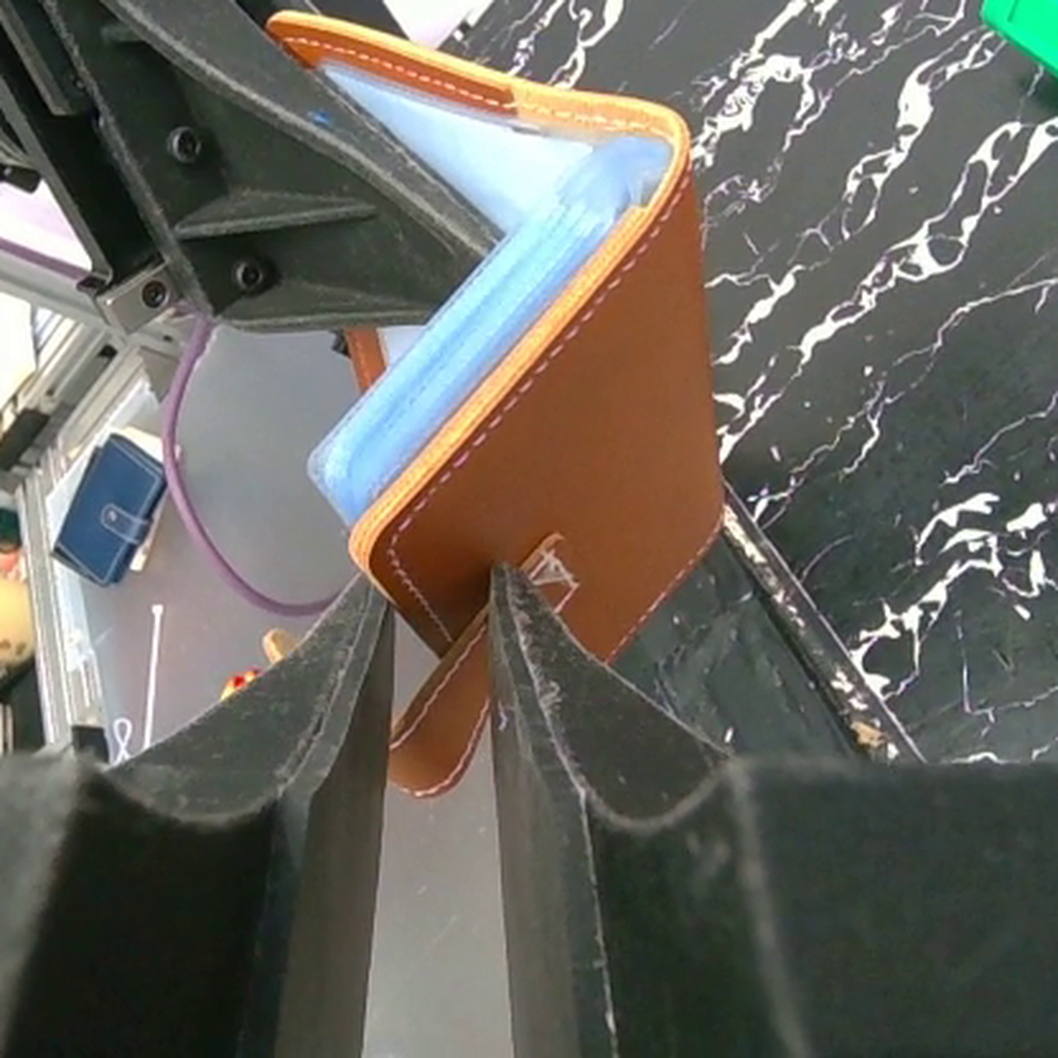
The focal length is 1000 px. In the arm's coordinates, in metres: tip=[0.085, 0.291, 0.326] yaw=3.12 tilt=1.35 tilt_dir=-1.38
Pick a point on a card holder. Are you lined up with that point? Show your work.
Card holder: at (537, 436)
Spot straight below the gripper: (441, 590)
Offset right in the image ≈ 0.021 m
Offset up in the image ≈ 0.017 m
Image right, in the arm's axes = (cos(yaw), sin(yaw)) = (cos(3.12), sin(3.12)) = (-1.000, 0.022)
Image up, in the arm's axes = (-sin(yaw), cos(yaw)) = (-0.022, -1.000)
Move = offset right * image right + offset up * image up = 0.021 * (-1.000, 0.022) + 0.017 * (-0.022, -1.000) = (-0.021, -0.017) m
New position = tip + move = (0.085, 0.291) + (-0.021, -0.017) = (0.064, 0.274) m
Distance to move = sqrt((-0.021)^2 + (-0.017)^2) = 0.027 m
Lined up (within 0.02 m)? 0.027 >= 0.02, so no
